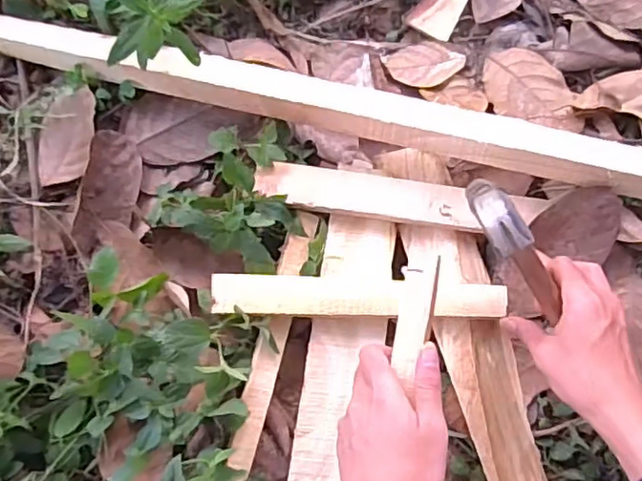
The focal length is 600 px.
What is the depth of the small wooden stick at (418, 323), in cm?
48.1
